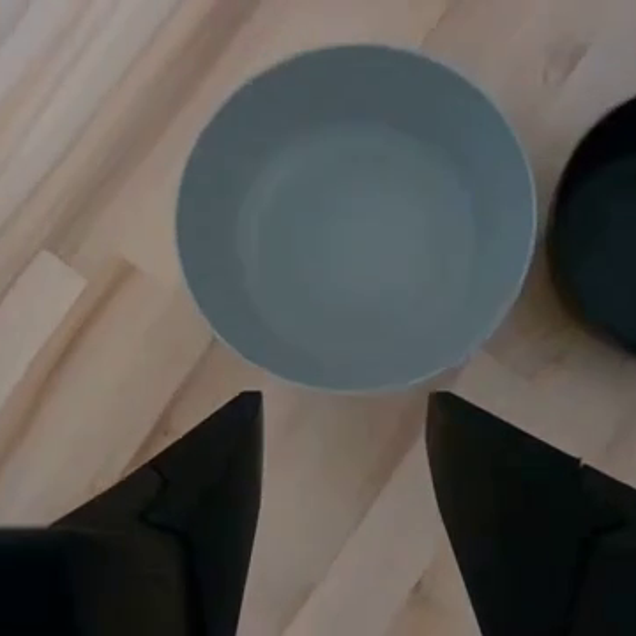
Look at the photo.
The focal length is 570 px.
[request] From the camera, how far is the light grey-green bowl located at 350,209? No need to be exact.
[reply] 34 cm
